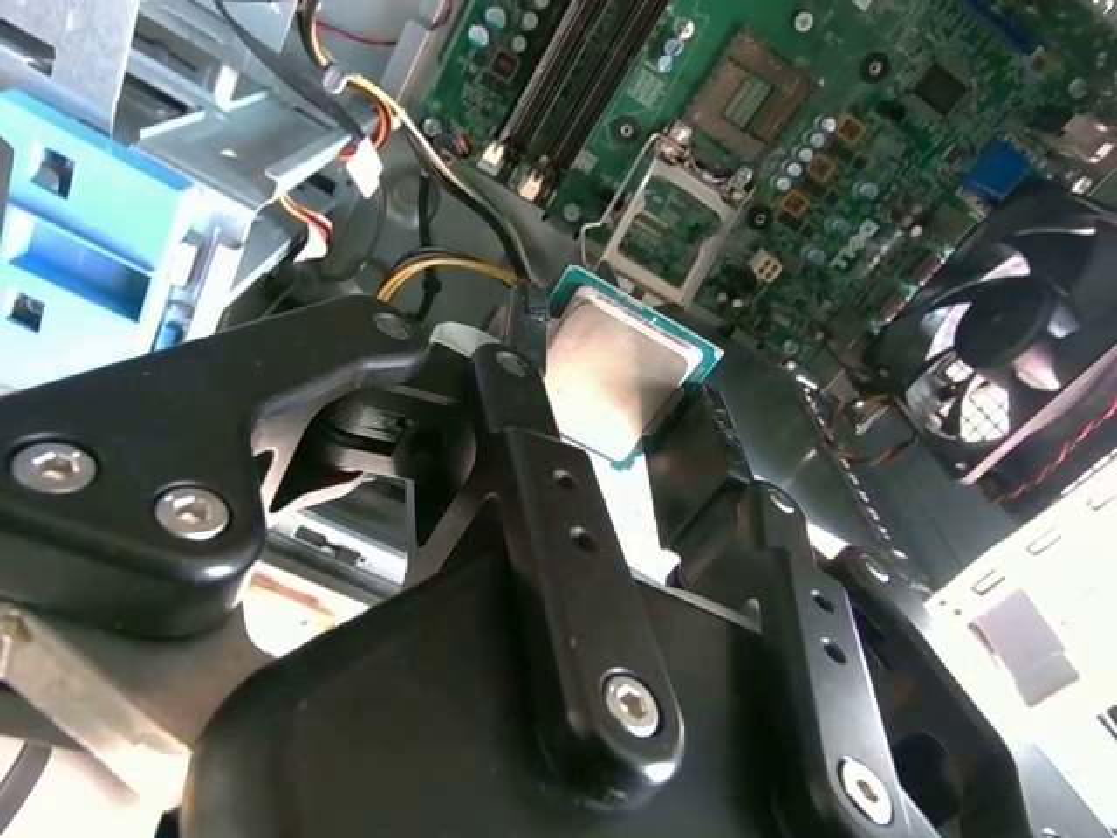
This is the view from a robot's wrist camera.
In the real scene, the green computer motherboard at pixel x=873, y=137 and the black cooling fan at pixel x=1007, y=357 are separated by 12.4 centimeters, point to point.
